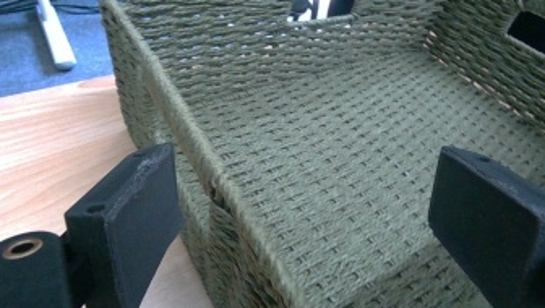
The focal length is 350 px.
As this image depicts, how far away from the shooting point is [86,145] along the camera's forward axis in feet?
0.921

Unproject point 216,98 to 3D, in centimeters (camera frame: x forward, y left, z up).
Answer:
(33.4, 5.3, 5.3)

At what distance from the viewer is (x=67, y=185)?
0.251m

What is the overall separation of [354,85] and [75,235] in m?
0.356

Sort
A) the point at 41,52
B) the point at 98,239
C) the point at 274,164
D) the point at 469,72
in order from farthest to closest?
the point at 41,52 > the point at 469,72 > the point at 274,164 > the point at 98,239

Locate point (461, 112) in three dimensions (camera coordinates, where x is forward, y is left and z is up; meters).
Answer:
(0.377, -0.203, 0.044)

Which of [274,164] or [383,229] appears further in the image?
[274,164]

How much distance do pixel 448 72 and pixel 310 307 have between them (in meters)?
0.420

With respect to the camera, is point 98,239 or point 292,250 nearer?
point 98,239

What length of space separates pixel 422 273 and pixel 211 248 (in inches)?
6.04

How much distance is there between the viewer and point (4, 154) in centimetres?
26.5

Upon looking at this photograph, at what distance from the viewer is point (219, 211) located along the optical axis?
0.130 m

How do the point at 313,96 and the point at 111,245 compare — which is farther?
the point at 313,96

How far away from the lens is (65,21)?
155.7 cm

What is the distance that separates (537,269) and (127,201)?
0.080 m

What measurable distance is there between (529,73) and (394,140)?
0.557ft

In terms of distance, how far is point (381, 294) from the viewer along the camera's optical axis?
0.223 metres

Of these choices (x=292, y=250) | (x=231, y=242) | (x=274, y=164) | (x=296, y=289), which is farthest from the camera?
(x=274, y=164)

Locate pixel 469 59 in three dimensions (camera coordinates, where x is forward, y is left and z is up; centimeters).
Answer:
(40.9, -23.0, 11.1)

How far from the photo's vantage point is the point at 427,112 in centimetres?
36.8

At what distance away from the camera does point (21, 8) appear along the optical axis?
1574 mm

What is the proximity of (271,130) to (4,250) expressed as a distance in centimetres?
26.1

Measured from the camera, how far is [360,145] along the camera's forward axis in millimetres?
318
